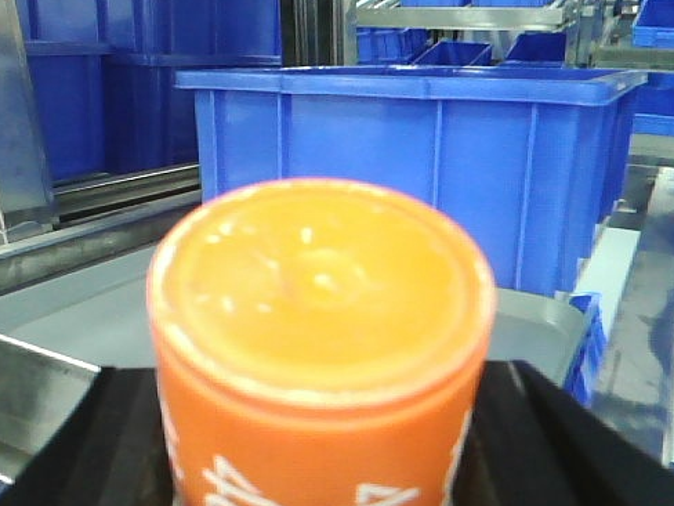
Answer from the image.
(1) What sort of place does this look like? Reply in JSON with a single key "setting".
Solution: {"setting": "a storage or work area with metal shelving"}
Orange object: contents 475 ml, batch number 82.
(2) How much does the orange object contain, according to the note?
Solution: The note says it contains 475 ml.
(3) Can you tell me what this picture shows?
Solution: A blurry, rounded orange object with white markings is close to the camera, with a grey tray, blue plastic bins and metal shelving behind it.
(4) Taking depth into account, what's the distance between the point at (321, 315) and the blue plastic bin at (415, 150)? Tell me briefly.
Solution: Close to 45.9 centimeters.
